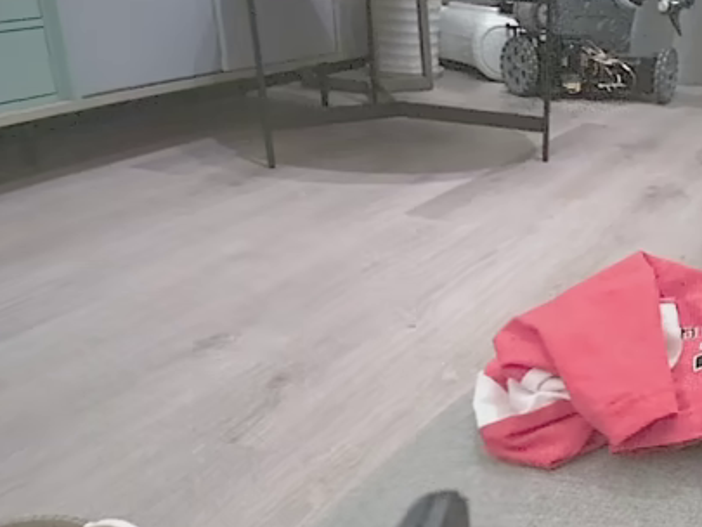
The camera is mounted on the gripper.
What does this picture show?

It shows an indoor floor with a piece of red and white clothing lying on it, and furniture and a wheeled device in the background.

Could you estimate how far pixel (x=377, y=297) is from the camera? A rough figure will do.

1.5 m from the camera.

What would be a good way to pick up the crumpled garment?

Pinch a raised fold and lift.

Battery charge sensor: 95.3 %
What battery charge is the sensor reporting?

The battery charge is reported as 95.3 %.

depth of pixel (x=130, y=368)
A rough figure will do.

I'd estimate 1.3 m.

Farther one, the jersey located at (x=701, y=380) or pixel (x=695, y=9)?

Pixel (x=695, y=9) lies farther out.

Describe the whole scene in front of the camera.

A pale wood-look floor stretches across a room, with a crumpled red and white garment lying on a grey surface at the right. Toward the back there is a thin dark metal frame standing on the floor, next to a long cabinet on the left. A wheeled machine with exposed wiring sits at the top right.

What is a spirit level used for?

Checking whether a surface is level.

